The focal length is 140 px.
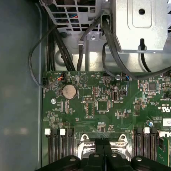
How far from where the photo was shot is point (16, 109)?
0.145 m

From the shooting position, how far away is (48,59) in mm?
225

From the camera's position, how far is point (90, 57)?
225 millimetres

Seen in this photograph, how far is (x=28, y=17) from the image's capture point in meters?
0.170

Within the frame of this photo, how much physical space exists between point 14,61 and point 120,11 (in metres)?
0.112

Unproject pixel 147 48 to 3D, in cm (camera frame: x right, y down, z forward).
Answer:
(5.7, -3.4, 12.7)

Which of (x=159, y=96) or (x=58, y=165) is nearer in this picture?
(x=58, y=165)

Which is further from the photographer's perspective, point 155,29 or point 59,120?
point 59,120

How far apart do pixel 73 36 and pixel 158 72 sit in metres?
0.142

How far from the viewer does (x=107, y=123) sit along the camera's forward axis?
20.5 centimetres

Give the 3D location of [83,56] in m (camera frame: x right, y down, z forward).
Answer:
(-0.002, -0.046, 0.226)

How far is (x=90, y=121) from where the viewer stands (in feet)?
0.678

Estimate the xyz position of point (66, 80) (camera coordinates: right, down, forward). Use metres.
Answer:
(-0.027, -0.008, 0.211)

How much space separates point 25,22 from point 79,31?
3.19 inches

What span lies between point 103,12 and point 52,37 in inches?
3.92

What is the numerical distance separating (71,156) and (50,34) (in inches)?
7.19

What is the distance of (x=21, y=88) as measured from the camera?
15.6cm

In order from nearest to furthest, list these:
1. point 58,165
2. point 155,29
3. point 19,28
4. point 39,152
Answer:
point 58,165, point 155,29, point 19,28, point 39,152

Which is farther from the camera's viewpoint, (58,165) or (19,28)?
(19,28)

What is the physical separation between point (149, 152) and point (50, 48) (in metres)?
0.217

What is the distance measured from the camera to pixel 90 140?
0.196 m

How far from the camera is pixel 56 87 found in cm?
21.1

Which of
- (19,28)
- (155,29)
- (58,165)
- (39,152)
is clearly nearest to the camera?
(58,165)
